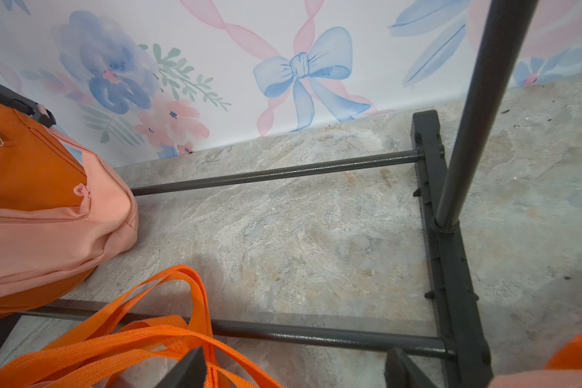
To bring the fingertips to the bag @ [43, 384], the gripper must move 20.8 centimeters left, 11.3 centimeters down and 6.2 centimeters forward.
